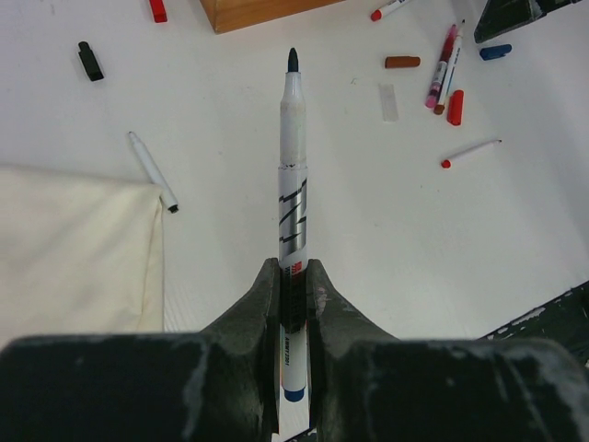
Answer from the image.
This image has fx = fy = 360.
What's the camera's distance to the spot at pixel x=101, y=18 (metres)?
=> 0.338 m
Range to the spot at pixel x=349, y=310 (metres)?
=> 0.092 m
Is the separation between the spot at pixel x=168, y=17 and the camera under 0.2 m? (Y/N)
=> N
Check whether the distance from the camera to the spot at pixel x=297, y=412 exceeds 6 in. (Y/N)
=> Y
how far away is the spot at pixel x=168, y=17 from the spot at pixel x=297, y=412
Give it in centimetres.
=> 39.7 cm
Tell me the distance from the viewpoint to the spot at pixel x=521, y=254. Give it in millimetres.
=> 403 mm
